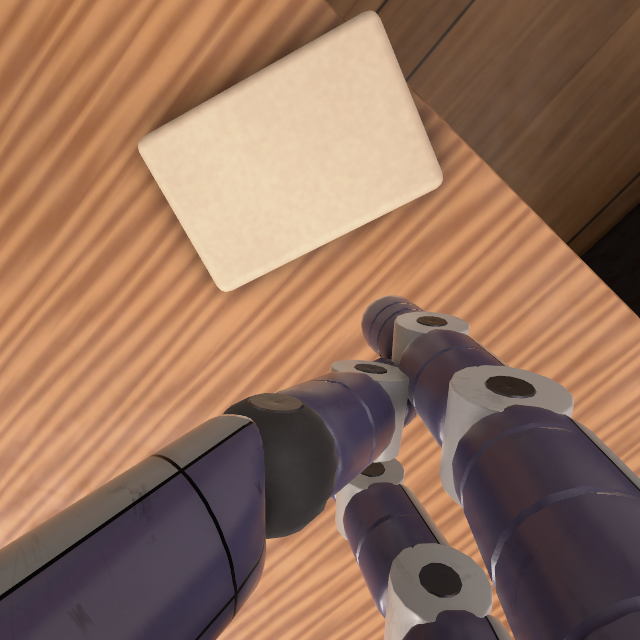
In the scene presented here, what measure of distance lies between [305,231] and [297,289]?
0.055 m

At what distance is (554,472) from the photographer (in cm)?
8.2

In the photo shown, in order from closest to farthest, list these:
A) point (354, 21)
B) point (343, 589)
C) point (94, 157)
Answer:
1. point (354, 21)
2. point (94, 157)
3. point (343, 589)

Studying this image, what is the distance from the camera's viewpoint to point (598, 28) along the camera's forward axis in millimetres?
967

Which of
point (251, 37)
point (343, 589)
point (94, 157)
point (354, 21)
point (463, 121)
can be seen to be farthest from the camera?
point (463, 121)

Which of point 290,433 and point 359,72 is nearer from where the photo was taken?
point 290,433

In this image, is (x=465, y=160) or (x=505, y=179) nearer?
(x=465, y=160)

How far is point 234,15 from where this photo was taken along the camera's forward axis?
315 millimetres

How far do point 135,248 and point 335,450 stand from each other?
305mm

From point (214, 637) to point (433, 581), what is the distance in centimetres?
7.9

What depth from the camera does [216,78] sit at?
0.326 meters

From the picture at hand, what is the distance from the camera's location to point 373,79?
0.304m

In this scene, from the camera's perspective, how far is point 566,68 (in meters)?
0.989

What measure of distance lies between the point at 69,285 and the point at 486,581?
0.354 m

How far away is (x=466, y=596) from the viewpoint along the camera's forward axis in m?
0.127

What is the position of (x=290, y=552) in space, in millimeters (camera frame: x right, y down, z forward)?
(-28, 220, 450)

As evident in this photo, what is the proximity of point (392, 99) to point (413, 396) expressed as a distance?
0.233 meters

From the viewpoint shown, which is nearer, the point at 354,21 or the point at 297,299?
the point at 354,21

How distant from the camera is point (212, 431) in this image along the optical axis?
0.297 feet

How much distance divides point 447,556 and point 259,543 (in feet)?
0.272

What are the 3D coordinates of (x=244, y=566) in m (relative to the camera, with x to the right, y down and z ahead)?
(-0.012, 0.040, 0.076)

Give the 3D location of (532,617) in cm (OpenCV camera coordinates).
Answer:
(3.0, 4.2, 6.8)

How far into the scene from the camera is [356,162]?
319 mm
